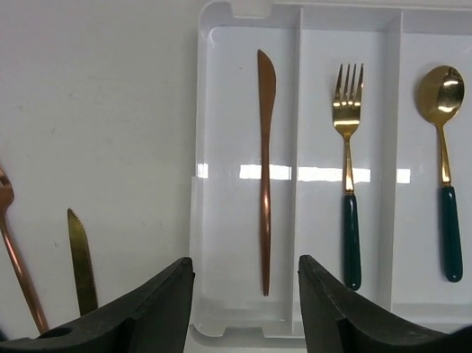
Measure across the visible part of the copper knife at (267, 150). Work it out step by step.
True size ≈ 19.4 cm
Edge pixels: (266, 55), (269, 276)
Apparent size = sqrt((269 - 266)^2 + (276 - 55)^2) = 221 px
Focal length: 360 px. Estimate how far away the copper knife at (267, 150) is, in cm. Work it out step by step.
Distance from the camera = focal length * true size / apparent size = 360 * 19.4 / 221 = 31.6 cm
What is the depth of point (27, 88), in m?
0.307
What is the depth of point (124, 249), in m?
0.315
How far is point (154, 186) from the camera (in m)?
0.314
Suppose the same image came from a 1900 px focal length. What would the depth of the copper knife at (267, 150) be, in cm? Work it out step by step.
Distance from the camera = focal length * true size / apparent size = 1900 * 19.4 / 221 = 166.8 cm
